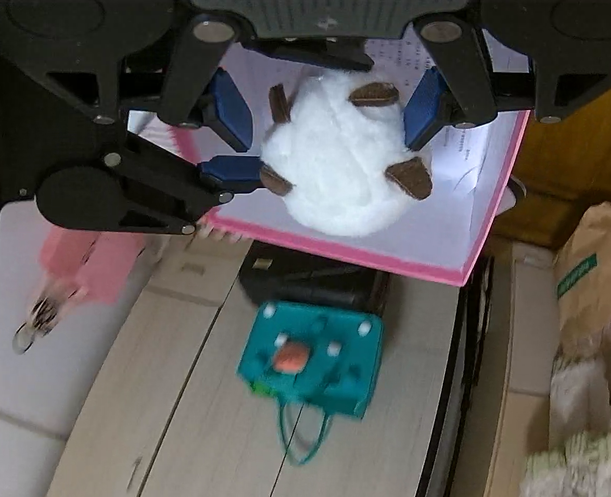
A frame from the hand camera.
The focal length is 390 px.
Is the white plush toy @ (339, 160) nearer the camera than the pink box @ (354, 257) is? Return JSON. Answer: {"estimate": true}
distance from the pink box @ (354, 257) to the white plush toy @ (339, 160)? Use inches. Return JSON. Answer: {"estimate_in": 5.5}
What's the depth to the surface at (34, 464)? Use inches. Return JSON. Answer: {"estimate_in": 34.7}
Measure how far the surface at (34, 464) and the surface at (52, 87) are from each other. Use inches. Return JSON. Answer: {"estimate_in": 54.2}
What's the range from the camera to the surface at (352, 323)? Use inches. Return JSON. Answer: {"estimate_in": 33.6}
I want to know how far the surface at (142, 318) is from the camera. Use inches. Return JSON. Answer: {"estimate_in": 48.8}
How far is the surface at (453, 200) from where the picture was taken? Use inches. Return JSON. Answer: {"estimate_in": 11.6}
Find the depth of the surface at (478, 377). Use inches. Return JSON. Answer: {"estimate_in": 43.4}
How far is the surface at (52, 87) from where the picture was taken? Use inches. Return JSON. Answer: {"estimate_in": 2.8}
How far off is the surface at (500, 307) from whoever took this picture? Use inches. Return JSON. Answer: {"estimate_in": 44.7}
